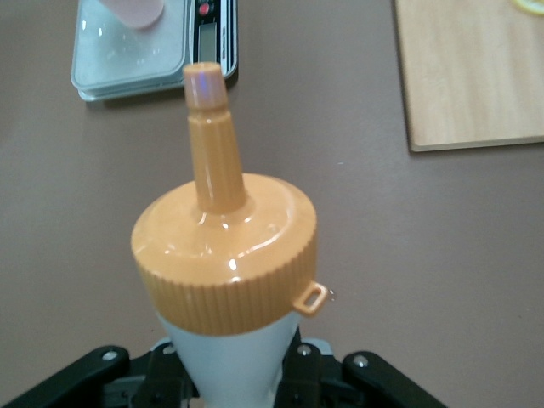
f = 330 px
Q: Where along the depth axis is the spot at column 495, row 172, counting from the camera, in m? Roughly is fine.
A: About 0.30 m.
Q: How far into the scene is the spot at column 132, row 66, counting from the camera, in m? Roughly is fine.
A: About 0.37 m from the camera.
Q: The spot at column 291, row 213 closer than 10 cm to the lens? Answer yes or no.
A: yes
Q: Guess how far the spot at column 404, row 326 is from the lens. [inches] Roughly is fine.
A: Somewhere near 12 in.
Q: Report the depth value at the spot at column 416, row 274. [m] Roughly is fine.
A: It's roughly 0.30 m from the lens.
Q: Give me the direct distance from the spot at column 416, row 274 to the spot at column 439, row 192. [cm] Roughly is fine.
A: Estimated: 8 cm.
